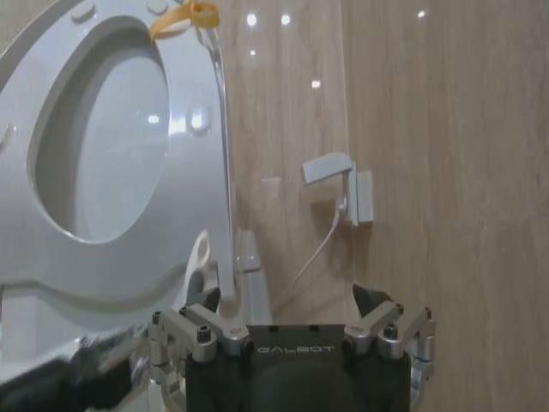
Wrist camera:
[INFO] the spot at pixel <535, 193> distance from viewpoint: 24.2 centimeters.
[INFO] the spot at pixel <298, 269> vs the spot at pixel <496, 154> depth delta: 47.8 centimeters.
[INFO] the spot at pixel <185, 49> depth beyond the spot at pixel <473, 142>: 13.9 centimeters.
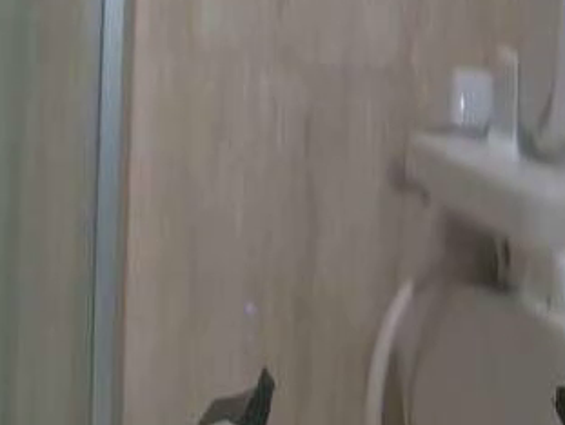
[INFO] the spot at pixel <340, 271> distance from viewpoint: 79.5 centimeters.
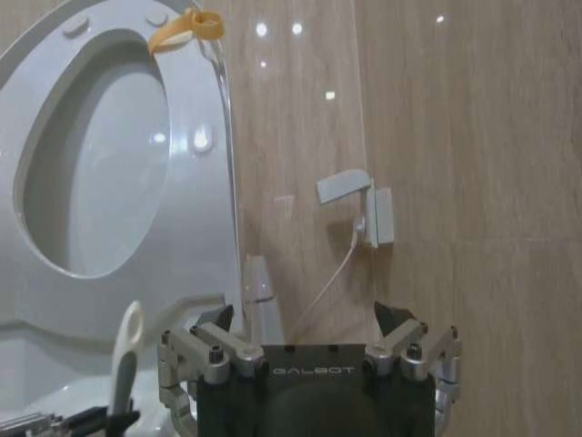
[INFO] the spot at pixel <236, 248> distance from viewpoint: 38.2 centimeters.
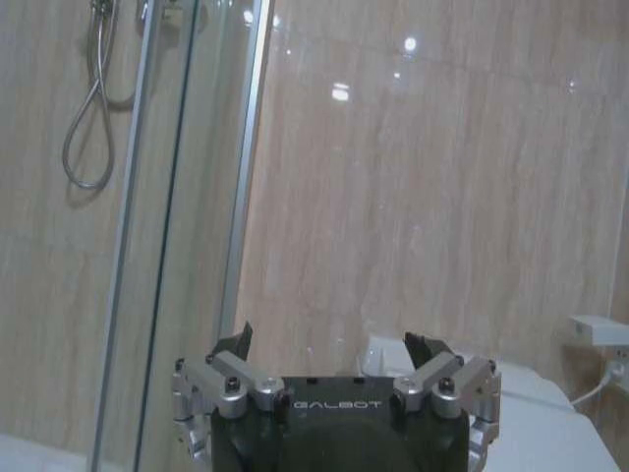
[INFO] the spot at pixel <295, 30> distance from viewpoint: 94.4 centimeters.
